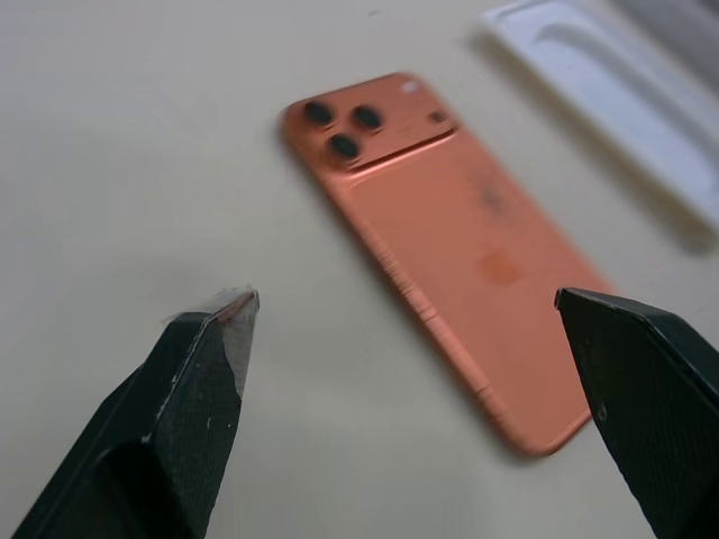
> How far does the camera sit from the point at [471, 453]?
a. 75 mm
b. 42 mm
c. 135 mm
c. 135 mm
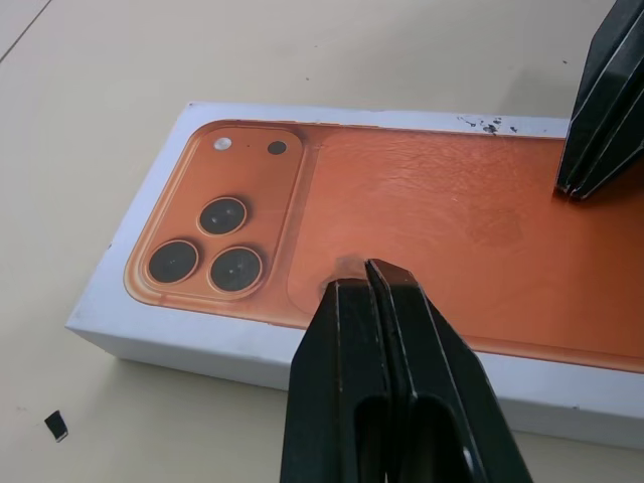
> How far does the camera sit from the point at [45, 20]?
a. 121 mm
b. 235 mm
b. 235 mm
